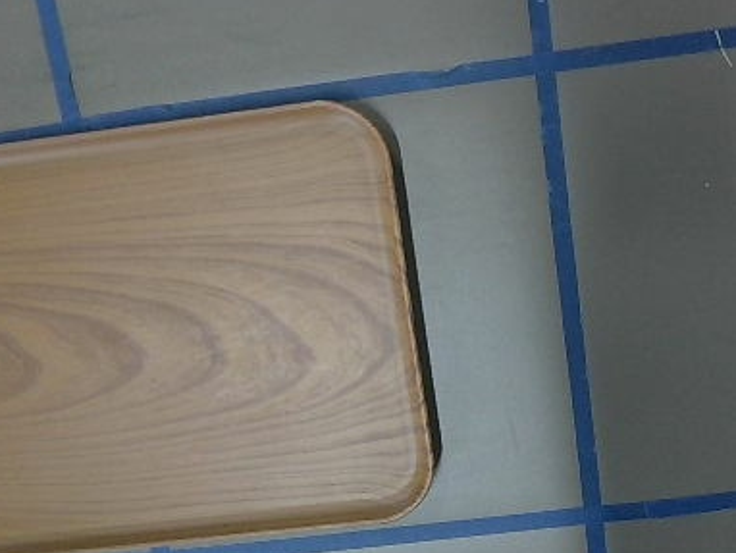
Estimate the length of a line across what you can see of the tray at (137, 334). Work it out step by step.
Actual size ~ 22.5 cm
Edges: (105, 132), (158, 541)
Size in pixels = sqrt((158 - 105)**2 + (541 - 132)**2) = 412 px
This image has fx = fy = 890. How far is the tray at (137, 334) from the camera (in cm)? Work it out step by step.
Depth = focal length * actual size / size in pixels = 890 * 22.5 / 412 = 48.6 cm
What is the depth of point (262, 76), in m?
0.447
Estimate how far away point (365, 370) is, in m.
0.472
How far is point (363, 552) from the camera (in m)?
0.495
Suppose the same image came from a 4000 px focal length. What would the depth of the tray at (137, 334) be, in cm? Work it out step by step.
Depth = focal length * actual size / size in pixels = 4000 * 22.5 / 412 = 218.4 cm
